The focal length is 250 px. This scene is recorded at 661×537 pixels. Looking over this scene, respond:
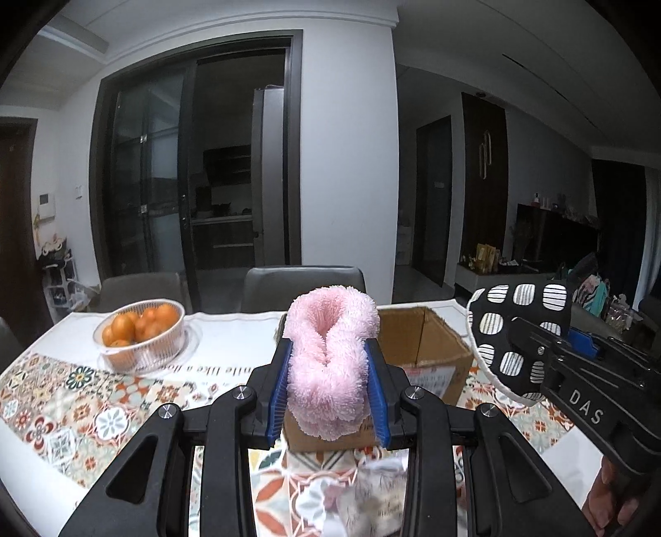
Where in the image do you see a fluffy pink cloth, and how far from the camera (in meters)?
(331, 364), 0.102 meters

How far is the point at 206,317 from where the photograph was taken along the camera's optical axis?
674mm

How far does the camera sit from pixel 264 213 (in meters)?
1.597

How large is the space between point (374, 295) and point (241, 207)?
2620 mm

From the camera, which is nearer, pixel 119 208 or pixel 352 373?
pixel 352 373

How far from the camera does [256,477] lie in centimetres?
24.9

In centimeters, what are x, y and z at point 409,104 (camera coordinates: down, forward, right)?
(-254.3, 288.2, 118.4)

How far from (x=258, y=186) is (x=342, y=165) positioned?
1.952 ft

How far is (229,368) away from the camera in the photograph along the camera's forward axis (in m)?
0.472

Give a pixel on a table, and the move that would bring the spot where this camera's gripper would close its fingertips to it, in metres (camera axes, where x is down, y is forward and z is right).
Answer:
(231, 331), offset (0.093, 0.479, -0.244)

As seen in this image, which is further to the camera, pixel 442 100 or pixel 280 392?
pixel 442 100

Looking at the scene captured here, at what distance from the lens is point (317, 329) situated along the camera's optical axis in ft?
0.422

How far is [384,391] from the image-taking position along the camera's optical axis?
0.075m

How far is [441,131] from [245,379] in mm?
3288

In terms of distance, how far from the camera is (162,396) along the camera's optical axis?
0.365 m

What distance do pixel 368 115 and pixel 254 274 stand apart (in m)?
1.195

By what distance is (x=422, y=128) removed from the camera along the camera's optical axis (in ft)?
9.615

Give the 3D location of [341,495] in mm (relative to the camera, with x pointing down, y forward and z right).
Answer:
(223, 194, 15)

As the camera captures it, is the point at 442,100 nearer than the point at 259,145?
No

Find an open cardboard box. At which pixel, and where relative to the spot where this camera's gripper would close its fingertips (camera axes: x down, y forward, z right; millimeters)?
(426, 351), offset (82, 257, 163)

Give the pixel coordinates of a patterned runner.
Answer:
(83, 397)
